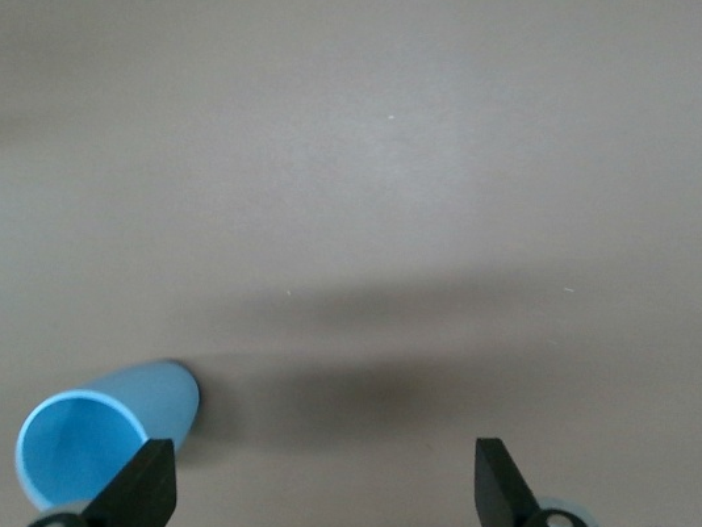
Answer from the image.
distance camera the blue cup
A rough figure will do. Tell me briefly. Estimated at 35 cm.
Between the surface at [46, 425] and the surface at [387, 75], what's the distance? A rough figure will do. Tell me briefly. Around 31 cm, point to point.
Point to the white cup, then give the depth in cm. The camera can't see the white cup from here.
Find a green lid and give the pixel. This image doesn't seem to have a green lid in it.
